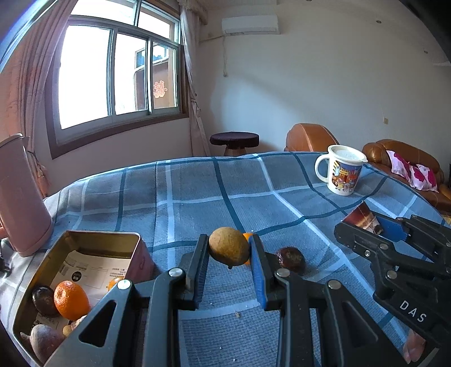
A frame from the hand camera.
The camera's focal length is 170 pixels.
After swapping the cartoon-print mug with the brownish pear-shaped fruit at (x=229, y=247), is the brownish pear-shaped fruit at (x=229, y=247) on the right or left side of the cartoon-print mug, as seen by the camera?
a. left
b. right
Answer:
b
Scanning the image from right to left, is the cartoon-print mug passed before the brownish pear-shaped fruit at (x=229, y=247)?
a. no
b. yes
Answer:
b
When carrying the cartoon-print mug past obstacles, does the arm need more clearance than with the brownish pear-shaped fruit at (x=229, y=247)?
a. yes
b. no
Answer:
a
Suppose the picture is drawn on a screen starting at its bottom row. Which shows up first, the cartoon-print mug or the brownish pear-shaped fruit at (x=229, y=247)?
a. the brownish pear-shaped fruit
b. the cartoon-print mug
Answer:
a
